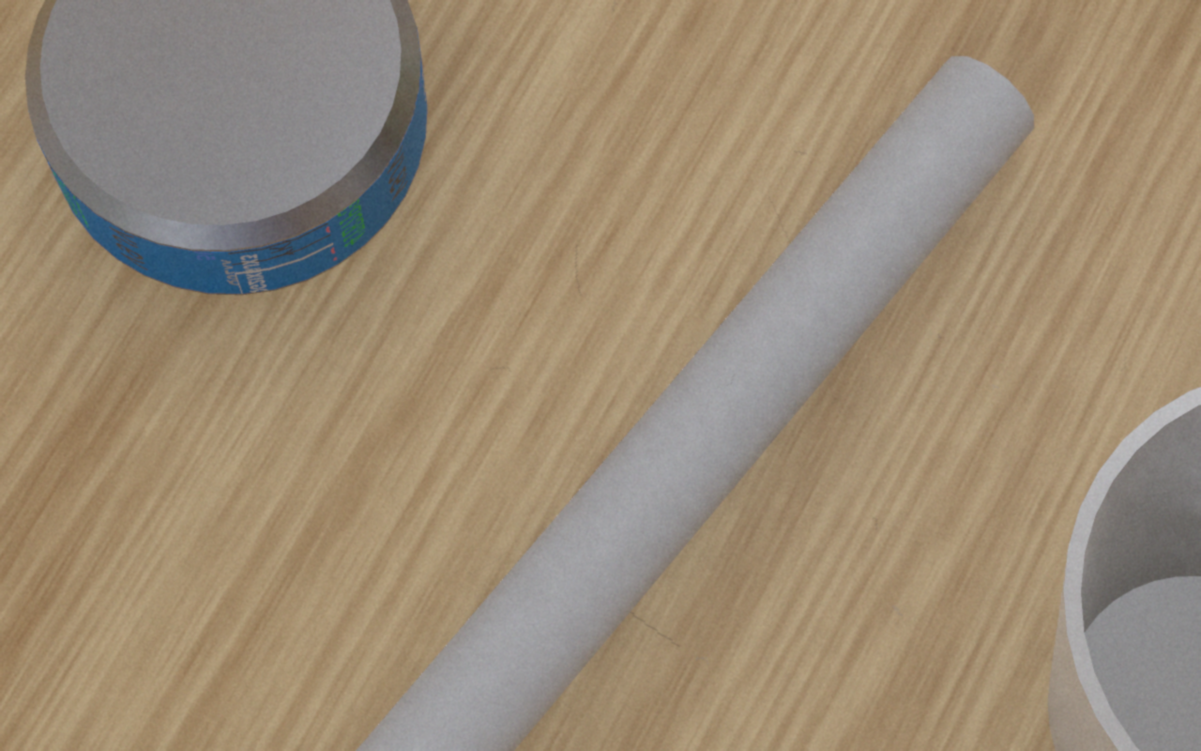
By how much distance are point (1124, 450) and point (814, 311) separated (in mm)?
98

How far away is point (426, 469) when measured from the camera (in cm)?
55.8

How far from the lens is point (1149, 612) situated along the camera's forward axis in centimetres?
54.5

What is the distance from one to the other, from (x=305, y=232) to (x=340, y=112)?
0.088 feet

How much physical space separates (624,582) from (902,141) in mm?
115

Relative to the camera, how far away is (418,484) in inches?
21.91

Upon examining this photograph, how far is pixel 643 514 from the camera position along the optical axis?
52.9cm

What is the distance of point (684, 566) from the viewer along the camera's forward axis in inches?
21.71

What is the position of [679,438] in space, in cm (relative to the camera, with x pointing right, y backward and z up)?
(1.6, -53.4, -1.3)

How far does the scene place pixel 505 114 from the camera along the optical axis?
0.585 metres

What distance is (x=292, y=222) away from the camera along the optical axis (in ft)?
1.772

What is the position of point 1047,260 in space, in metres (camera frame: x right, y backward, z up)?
(0.100, -0.575, 0.026)

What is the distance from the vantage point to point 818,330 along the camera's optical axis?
544 mm

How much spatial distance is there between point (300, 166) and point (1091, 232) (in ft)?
0.582

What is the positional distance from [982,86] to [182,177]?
6.83 inches

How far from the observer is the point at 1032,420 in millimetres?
563

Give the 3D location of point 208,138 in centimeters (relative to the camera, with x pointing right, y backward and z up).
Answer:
(-8.3, -54.4, 5.0)

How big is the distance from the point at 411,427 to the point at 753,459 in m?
0.076
